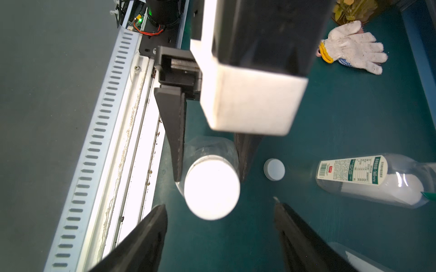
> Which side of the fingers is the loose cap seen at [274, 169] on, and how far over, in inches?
right by 4.3 in
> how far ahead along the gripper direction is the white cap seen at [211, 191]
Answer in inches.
around 0.5 in
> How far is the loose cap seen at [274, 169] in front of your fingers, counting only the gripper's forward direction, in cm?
around 17.8 cm
